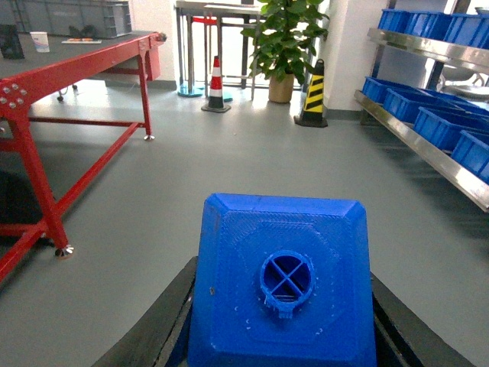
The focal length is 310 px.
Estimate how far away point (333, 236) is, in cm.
7.2
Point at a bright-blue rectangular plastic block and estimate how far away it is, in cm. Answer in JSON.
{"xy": [283, 296], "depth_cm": 6.5}
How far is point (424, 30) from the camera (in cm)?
215.1
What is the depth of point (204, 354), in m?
0.07
